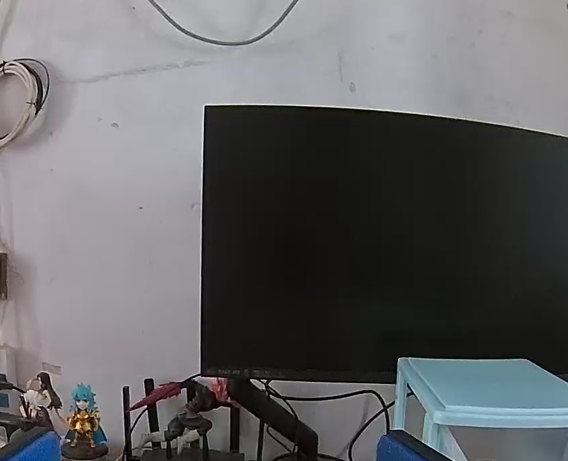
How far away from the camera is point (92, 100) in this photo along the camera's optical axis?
0.937 meters

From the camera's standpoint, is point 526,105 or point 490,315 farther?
point 526,105

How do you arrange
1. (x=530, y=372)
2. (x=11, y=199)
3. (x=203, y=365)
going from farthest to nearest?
(x=11, y=199) > (x=203, y=365) > (x=530, y=372)

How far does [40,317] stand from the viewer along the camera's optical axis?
0.903 m

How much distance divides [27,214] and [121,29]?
0.430 m

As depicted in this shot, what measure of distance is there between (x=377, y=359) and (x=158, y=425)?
19.35 inches

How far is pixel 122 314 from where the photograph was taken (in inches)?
35.62

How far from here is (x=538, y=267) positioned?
609 millimetres

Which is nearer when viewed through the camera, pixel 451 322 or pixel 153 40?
pixel 451 322

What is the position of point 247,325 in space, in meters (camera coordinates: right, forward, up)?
(-0.045, 0.602, -0.116)

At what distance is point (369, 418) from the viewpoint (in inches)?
34.61

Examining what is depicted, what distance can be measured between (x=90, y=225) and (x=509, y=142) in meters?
0.745

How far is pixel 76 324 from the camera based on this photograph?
90.3 cm

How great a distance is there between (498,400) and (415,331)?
0.258m

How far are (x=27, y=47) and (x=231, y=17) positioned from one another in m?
0.448

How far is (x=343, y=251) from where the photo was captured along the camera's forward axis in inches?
23.84

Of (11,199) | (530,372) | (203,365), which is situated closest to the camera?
(530,372)

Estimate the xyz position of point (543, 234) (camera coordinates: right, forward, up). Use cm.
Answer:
(34.9, 60.9, 0.8)

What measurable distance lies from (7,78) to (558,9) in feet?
4.073

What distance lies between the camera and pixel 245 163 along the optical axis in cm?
60.7

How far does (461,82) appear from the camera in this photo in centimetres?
94.8

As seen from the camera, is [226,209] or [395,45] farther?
[395,45]

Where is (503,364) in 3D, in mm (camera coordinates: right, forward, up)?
(245, 498, -136)
